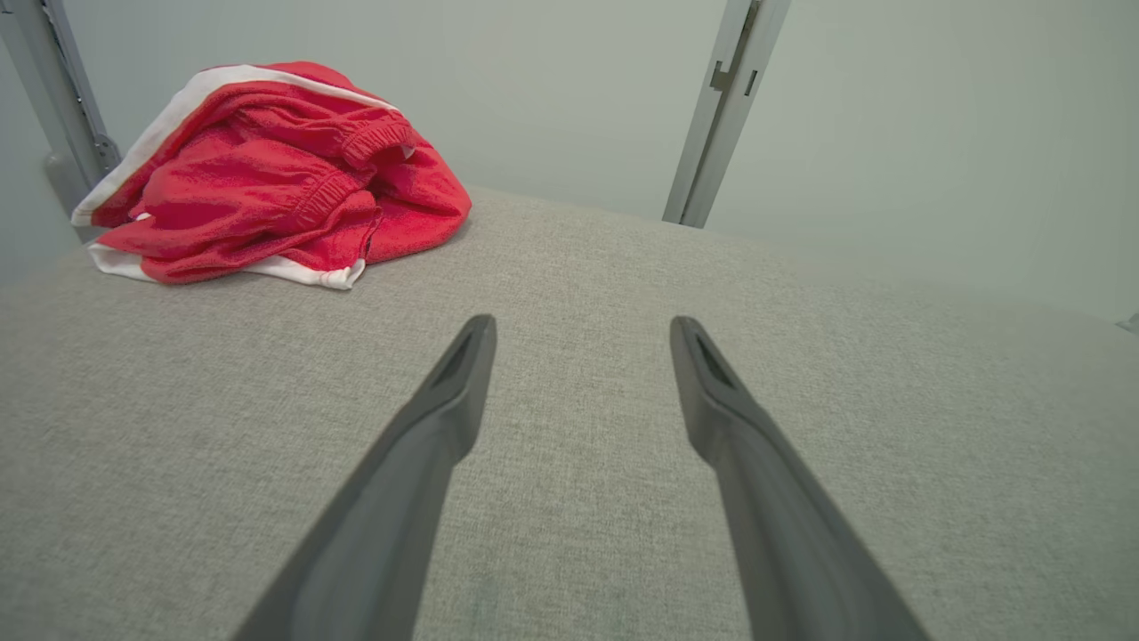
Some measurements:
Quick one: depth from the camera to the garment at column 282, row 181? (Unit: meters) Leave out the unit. 0.264
